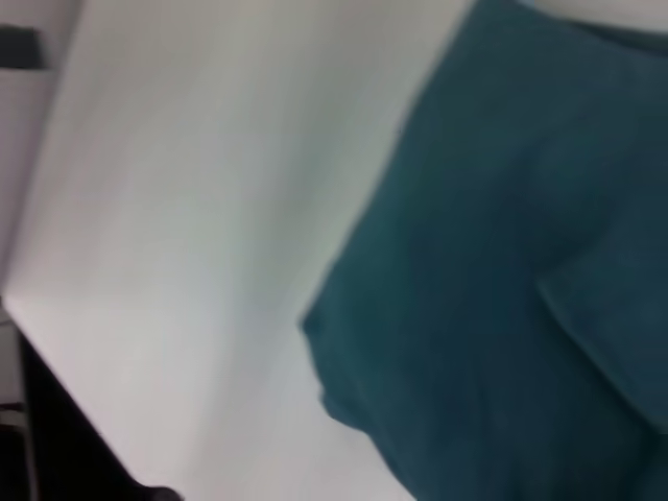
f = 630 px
camera depth of the shirt at (523, 261) (millimeters): 264
depth at the surface at (71, 26) (millimeters): 759
closer: the surface at (311, 101) or the surface at (89, 293): surface at (311, 101)
3D distance between the shirt at (523, 261) and the surface at (25, 386) (millimeters): 623
farther from lens, the surface at (99, 129) or the surface at (293, 108): surface at (99, 129)
sensor-to-surface at (25, 386) distance (millimeters): 700
the surface at (51, 189) depth (millimeters): 695
3D distance between the surface at (311, 101) and the surface at (99, 129) (millimeters): 318
